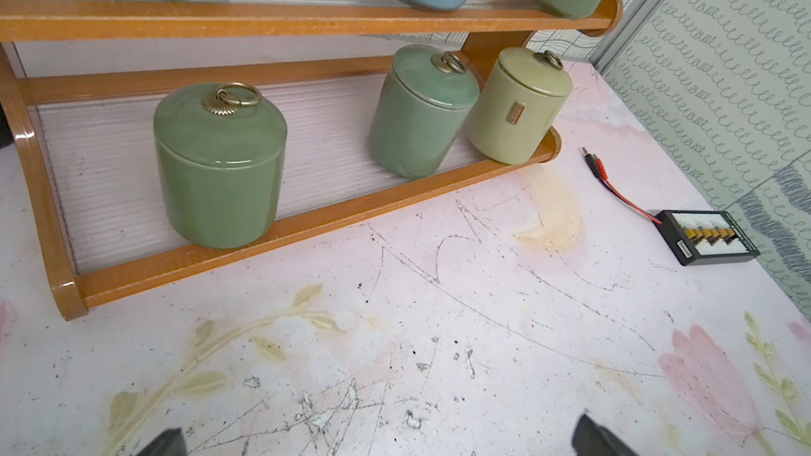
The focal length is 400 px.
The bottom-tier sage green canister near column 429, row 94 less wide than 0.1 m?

yes

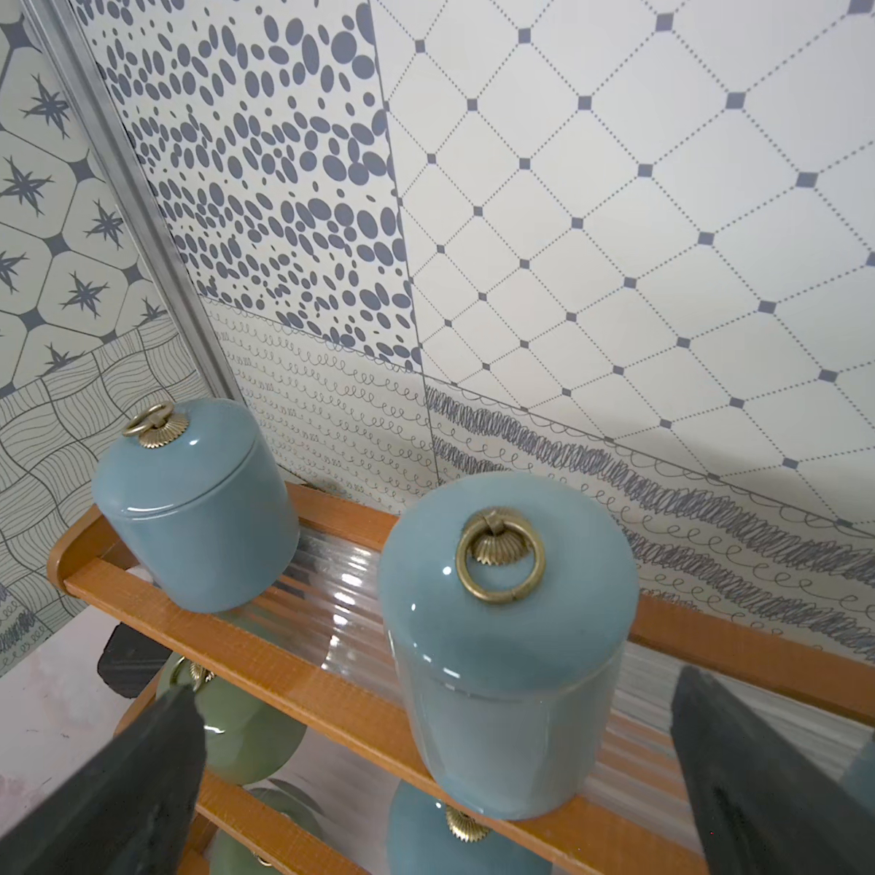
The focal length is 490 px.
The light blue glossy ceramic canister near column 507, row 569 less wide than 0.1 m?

yes

